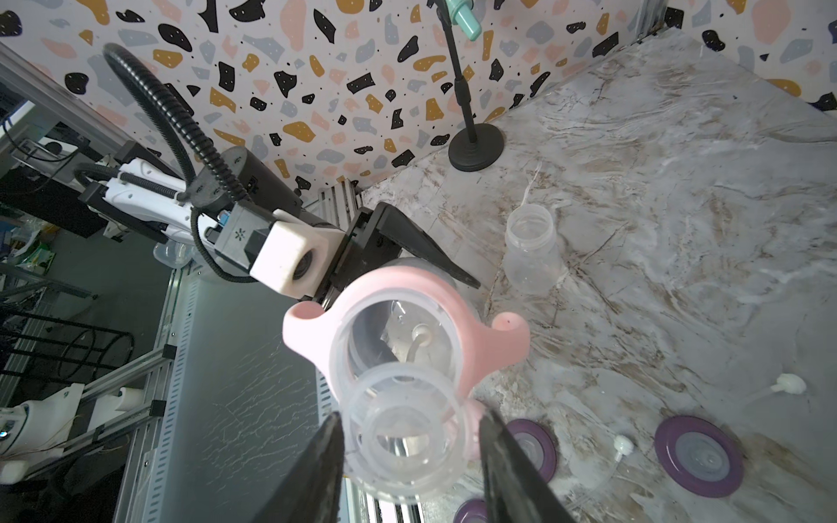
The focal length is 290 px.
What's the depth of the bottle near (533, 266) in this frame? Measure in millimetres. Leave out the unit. 383
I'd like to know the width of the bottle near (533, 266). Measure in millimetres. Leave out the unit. 68
